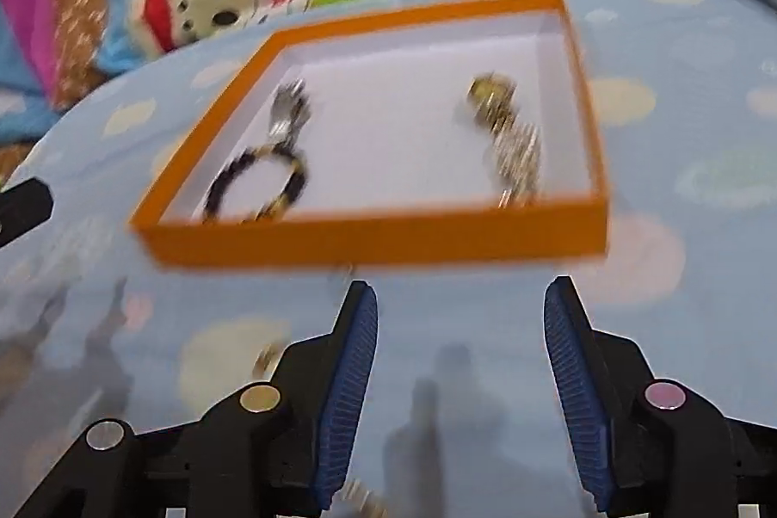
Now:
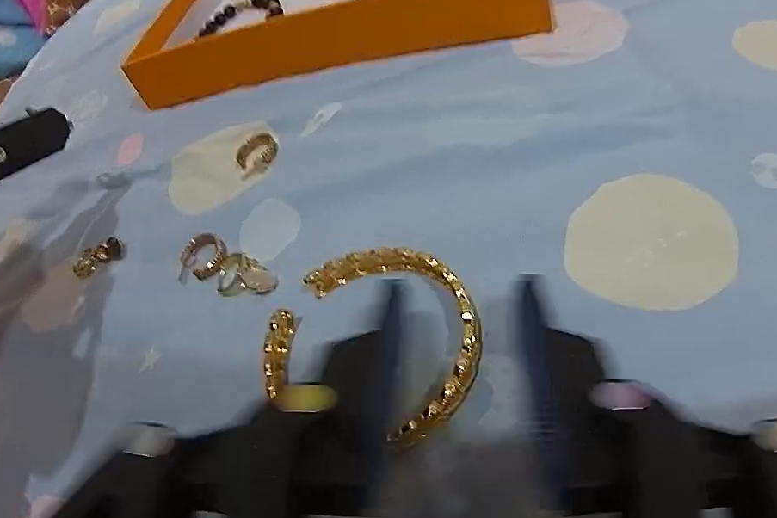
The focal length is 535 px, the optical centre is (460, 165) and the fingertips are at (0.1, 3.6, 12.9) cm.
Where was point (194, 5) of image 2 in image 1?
[209, 147]
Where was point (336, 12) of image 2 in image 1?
[370, 224]
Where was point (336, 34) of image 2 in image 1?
[371, 241]
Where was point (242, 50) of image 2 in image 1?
[264, 238]
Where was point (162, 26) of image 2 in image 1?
[172, 176]
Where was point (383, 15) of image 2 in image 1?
[425, 231]
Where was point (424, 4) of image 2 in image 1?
[470, 226]
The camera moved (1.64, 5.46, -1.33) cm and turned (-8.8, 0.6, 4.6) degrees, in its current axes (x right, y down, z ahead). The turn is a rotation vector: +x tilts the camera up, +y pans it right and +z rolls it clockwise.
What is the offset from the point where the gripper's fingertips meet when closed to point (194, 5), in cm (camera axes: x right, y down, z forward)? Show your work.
Match in image 1: (209, 147)
Lens distortion: too large to triangulate
Estimated depth ≈ 28.5 cm
Right of the camera ≈ -16.2 cm
Down from the camera ≈ -9.7 cm
Offset = (right, down, depth) - fingertips = (-16.2, -9.7, 28.5) - (0.1, 3.6, 12.9) = (-16.3, -13.3, 15.6) cm
Is that point where the fingertips would close? no
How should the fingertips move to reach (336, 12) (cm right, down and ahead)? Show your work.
Match in image 1: (370, 224)
Lens distortion: small
Corrected for the turn = (370, 224) rotated by (8.8, -0.6, -4.6) degrees = (367, 149)
Parallax in y = 149 - 12 = 137 px
Pixels from centre = 149 - 165 = -16 px
Depth = (focal length · move down - pixels from centre · move ahead) / parallax = (535 · 5.46 - (-16) · (-1.33)) / 137 = (2921.1 - 21.28) / 137 = 2899.82 / 137 = 21.2 cm
Right of the camera ≈ -5.1 cm
Down from the camera ≈ -6.4 cm
Offset = (right, down, depth) - fingertips = (-5.1, -6.4, 21.2) - (0.1, 3.6, 12.9) = (-5.2, -10.0, 8.3) cm
Is that point where the fingertips would close? no
